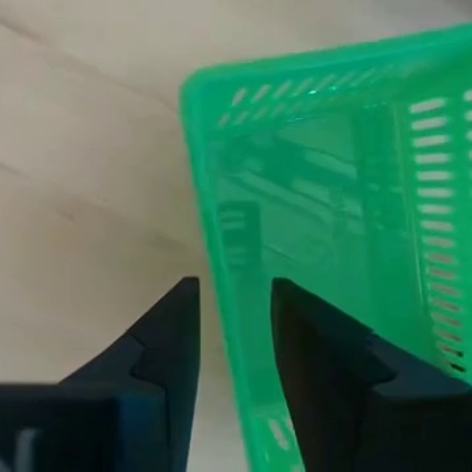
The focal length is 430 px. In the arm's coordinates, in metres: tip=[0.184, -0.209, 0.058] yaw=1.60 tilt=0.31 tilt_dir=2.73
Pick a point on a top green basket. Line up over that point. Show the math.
Top green basket: at (375, 146)
Going straight down, the gripper lands at: (189, 262)
Offset right in the picture ≈ 0.079 m
Offset up in the picture ≈ 0.049 m
Picture right, in the arm's axes = (cos(yaw), sin(yaw)) = (cos(1.60), sin(1.60)) = (-0.029, 1.000)
Picture up, in the arm's axes = (-sin(yaw), cos(yaw)) = (-1.000, -0.029)
Move = offset right × picture right + offset up × picture up = 0.079 × (-0.029, 1.000) + 0.049 × (-1.000, -0.029) = (-0.051, 0.078) m
Goal = tip + move = (0.184, -0.209) + (-0.051, 0.078) = (0.133, -0.131) m
Distance to move = √((-0.051)² + 0.078²) = 0.093 m
Lined up to begin with (within 0.02 m)? 0.093 ≥ 0.02, so no
